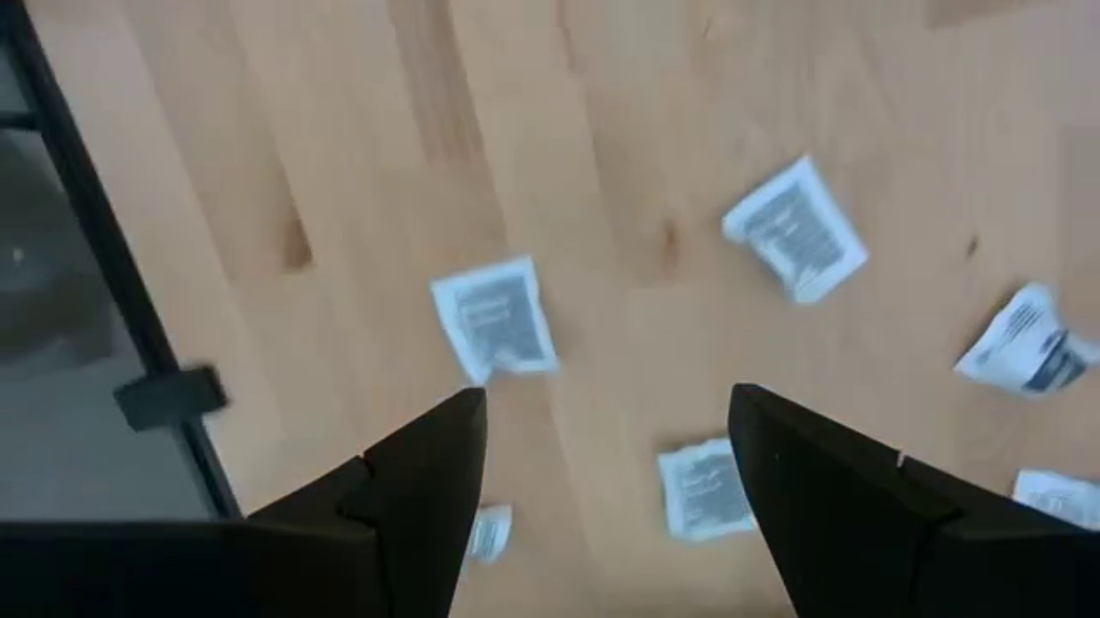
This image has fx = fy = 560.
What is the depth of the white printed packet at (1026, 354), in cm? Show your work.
Actual span: about 4.3 cm
Opposite edges: (993, 322), (1060, 388)
Apparent span = sqrt((1060 - 993)^2 + (388 - 322)^2) = 94 px
Distance from the camera = focal length * actual span / apparent span = 560 * 4.3 / 94 = 25.6 cm
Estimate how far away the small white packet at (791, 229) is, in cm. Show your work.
Actual span: about 5.5 cm
Opposite edges: (761, 188), (834, 285)
Apparent span = sqrt((834 - 761)^2 + (285 - 188)^2) = 121 px
Distance from the camera = focal length * actual span / apparent span = 560 * 5.5 / 121 = 25.5 cm
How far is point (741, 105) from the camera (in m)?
0.230
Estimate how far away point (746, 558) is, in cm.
29.3
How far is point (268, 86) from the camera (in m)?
0.243
